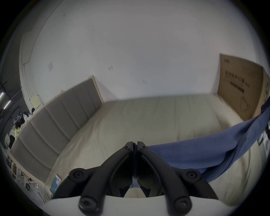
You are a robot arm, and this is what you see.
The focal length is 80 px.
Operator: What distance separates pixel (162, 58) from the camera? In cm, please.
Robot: 62.5 cm.
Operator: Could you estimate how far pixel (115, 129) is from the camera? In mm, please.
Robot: 524 mm.
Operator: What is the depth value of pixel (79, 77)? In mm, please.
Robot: 899 mm.
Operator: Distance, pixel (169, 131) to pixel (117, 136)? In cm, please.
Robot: 31.3 cm.
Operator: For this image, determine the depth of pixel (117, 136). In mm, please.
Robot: 467 mm.
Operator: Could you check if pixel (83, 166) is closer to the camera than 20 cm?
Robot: No.
